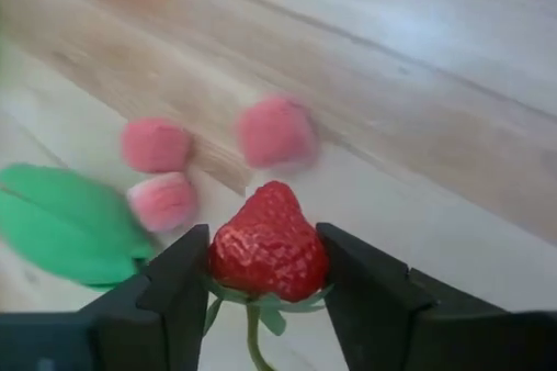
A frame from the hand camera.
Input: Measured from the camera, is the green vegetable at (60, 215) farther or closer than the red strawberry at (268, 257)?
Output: farther
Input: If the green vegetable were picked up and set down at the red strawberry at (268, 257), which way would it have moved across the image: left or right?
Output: right
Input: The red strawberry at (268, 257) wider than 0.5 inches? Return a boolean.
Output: true
